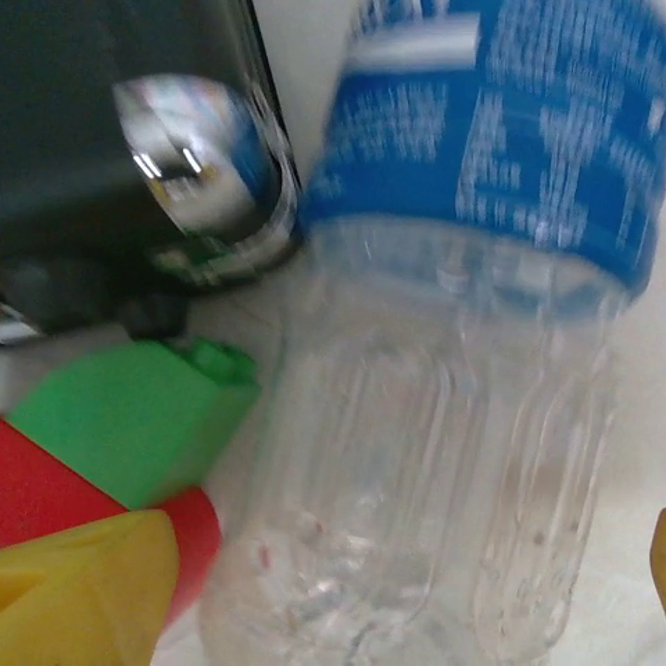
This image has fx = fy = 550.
[request] To place a cup beside the bottle @ (x=486, y=193) on the side away from the green block @ (x=140, y=416), should it go left or right of the bottle @ (x=486, y=193) in the image?
[reply] right
[request] If this photo were flipped top-to-bottom, would the bottle @ (x=486, y=193) appear to the left or right of the green block @ (x=140, y=416)?
[reply] right
[request] Which vertical edge of the frame is not the closest one to the black case @ (x=70, y=221), left or right?
[reply] right
[request] Is the right half of the image free of the part of the black case @ (x=70, y=221)?
[reply] yes
